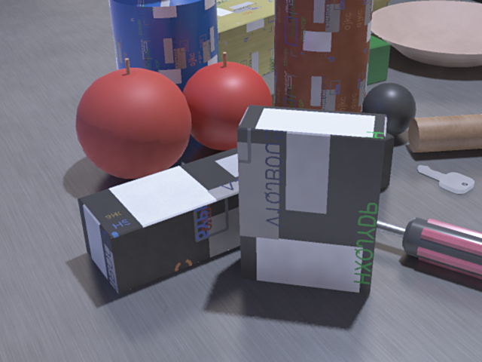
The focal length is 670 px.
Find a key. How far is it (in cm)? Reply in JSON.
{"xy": [449, 180], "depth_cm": 44.4}
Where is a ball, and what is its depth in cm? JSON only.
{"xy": [392, 105], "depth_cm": 48.1}
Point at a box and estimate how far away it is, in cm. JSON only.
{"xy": [309, 195], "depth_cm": 33.0}
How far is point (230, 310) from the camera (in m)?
0.345
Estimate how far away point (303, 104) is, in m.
0.515
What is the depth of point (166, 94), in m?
0.430
